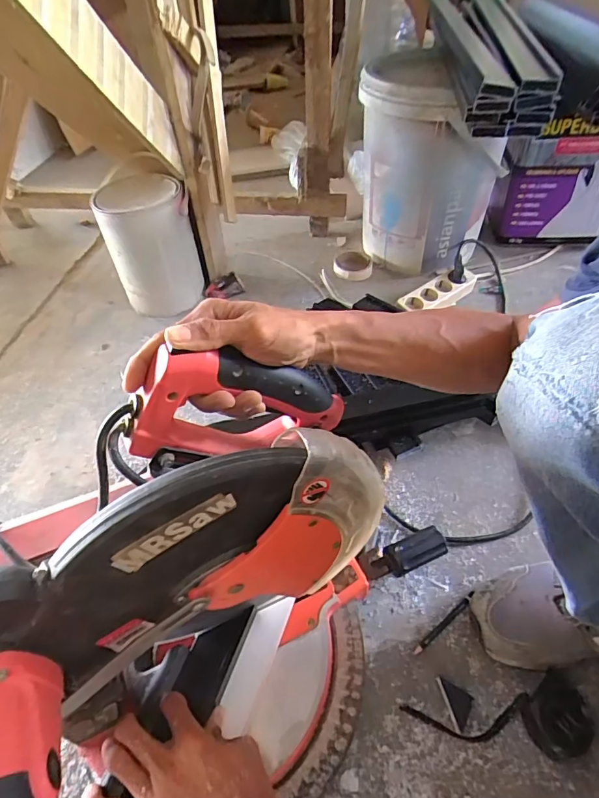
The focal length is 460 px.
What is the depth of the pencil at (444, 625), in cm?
56.2
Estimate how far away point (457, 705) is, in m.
0.499
